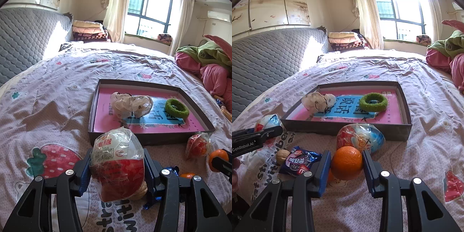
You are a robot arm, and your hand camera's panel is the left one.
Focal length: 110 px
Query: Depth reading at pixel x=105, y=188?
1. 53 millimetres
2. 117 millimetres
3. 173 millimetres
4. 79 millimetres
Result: 4.
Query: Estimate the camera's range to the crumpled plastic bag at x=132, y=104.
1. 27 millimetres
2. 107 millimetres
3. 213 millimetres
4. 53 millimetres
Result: 3.
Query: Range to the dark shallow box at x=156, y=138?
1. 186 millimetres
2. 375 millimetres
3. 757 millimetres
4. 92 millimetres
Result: 1.
